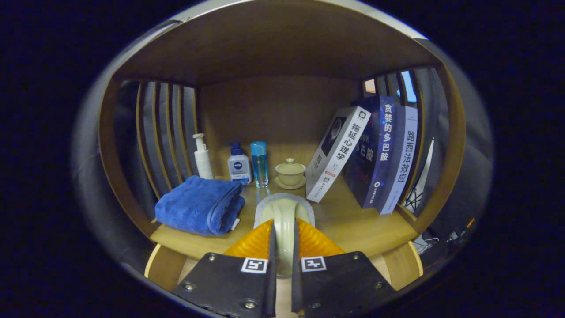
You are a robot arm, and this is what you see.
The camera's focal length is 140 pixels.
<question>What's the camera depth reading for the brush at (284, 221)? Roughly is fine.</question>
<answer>roughly 13 centimetres</answer>
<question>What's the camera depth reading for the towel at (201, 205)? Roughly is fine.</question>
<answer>roughly 21 centimetres</answer>
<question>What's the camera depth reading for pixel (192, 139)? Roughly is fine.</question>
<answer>roughly 36 centimetres</answer>
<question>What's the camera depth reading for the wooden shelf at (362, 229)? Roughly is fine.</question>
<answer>roughly 22 centimetres</answer>
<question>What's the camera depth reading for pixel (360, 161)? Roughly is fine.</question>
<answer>roughly 30 centimetres</answer>
